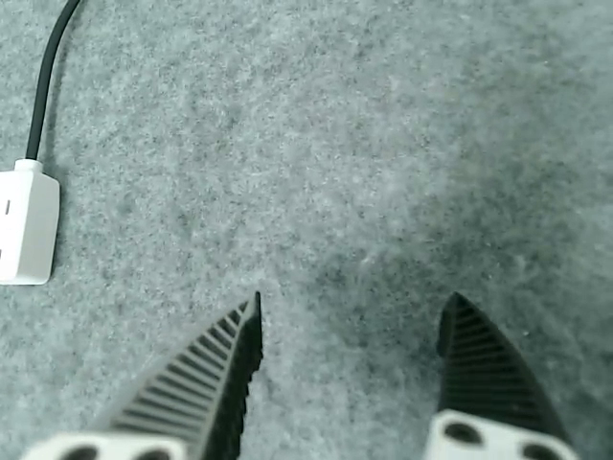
[INFO] the white outlet block at (24, 235) distance from lens: 7.0 inches
[INFO] the point at (114, 230) distance from lens: 7.4 inches
[INFO] the point at (541, 85) distance from lens: 6.1 inches
[INFO] the point at (370, 153) distance from lens: 6.5 inches
[INFO] the point at (47, 79) distance from lens: 8.2 inches
[INFO] the point at (106, 347) distance from lens: 6.9 inches
[INFO] the point at (393, 410) depth from viewpoint: 5.7 inches
